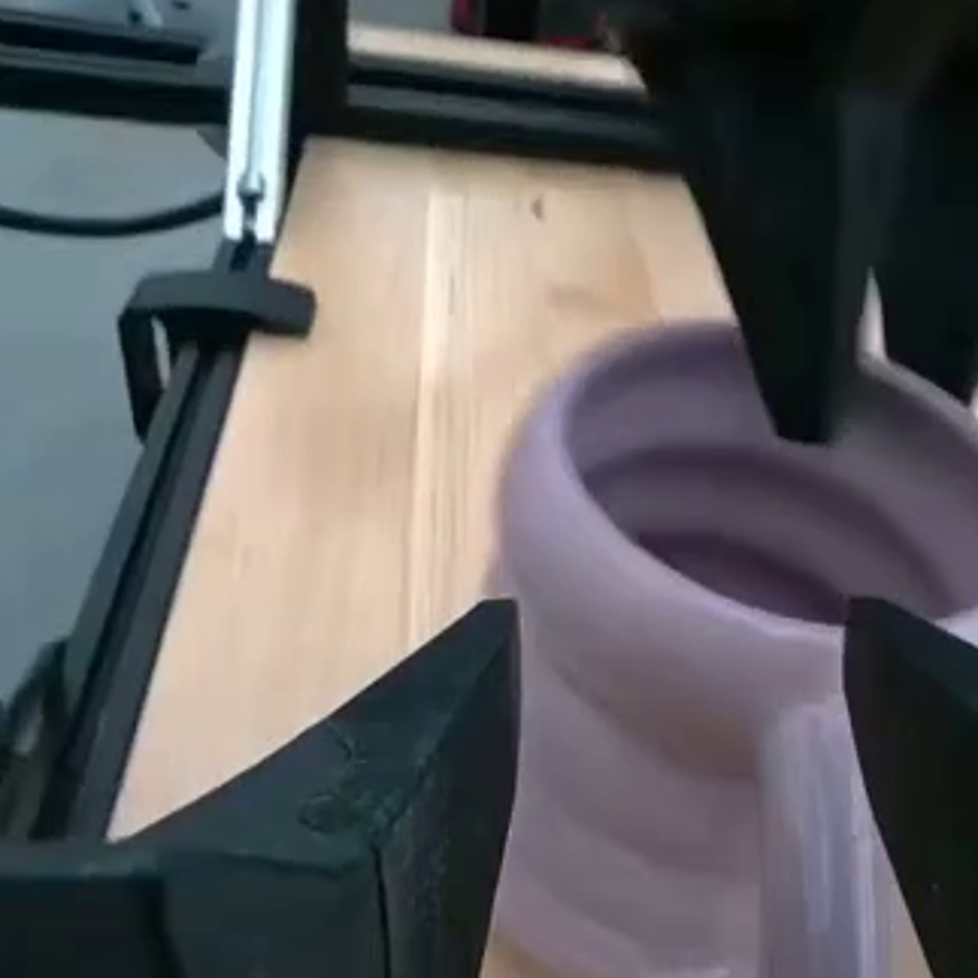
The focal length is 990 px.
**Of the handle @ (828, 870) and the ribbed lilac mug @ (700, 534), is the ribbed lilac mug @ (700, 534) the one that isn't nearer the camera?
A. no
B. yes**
B

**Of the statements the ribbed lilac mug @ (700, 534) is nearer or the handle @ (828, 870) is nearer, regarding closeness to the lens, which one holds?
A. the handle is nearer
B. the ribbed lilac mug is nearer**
A

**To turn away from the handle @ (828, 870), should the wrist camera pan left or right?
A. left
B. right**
A

